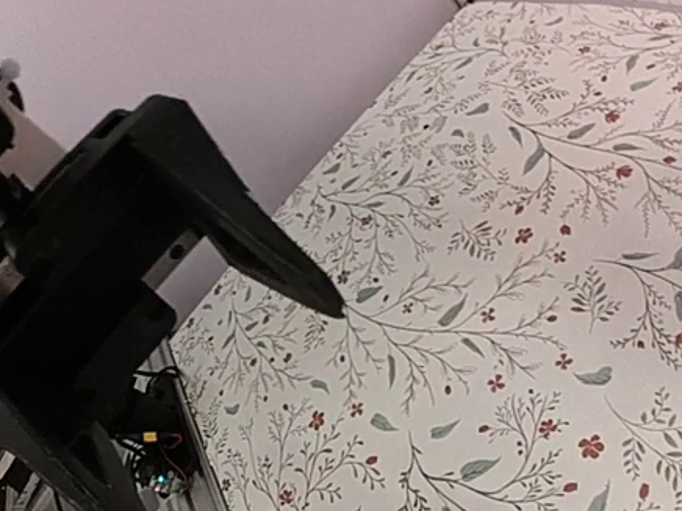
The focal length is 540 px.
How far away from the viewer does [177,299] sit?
0.795 metres

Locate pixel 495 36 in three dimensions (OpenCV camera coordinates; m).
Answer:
(0.206, -0.297, 0.661)

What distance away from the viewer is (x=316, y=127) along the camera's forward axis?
79.2 centimetres

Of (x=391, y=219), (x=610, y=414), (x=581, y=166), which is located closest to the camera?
(x=610, y=414)

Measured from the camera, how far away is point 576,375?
1.114 feet

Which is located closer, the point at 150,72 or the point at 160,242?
the point at 160,242

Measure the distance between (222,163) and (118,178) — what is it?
3.7cm

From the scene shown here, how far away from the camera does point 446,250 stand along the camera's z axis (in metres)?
0.496

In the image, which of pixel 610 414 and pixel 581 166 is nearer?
pixel 610 414

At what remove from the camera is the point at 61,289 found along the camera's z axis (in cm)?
15.9

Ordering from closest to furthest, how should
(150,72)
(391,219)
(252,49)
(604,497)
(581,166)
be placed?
(604,497), (581,166), (391,219), (150,72), (252,49)

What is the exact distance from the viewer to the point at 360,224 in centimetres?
61.2

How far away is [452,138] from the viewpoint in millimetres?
593

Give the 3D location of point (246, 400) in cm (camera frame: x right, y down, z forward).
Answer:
(-10.4, 15.9, 56.5)

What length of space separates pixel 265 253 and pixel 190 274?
692mm

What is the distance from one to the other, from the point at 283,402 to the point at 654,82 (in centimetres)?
48.5

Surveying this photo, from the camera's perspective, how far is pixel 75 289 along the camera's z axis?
6.41 inches

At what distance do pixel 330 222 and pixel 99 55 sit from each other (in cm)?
38.5

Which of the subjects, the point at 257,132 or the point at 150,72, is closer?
the point at 150,72

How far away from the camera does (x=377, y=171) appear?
2.147 feet

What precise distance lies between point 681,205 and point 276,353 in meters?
0.427

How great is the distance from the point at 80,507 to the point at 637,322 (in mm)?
349

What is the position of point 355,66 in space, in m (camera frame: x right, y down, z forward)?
(0.023, -0.290, 0.786)
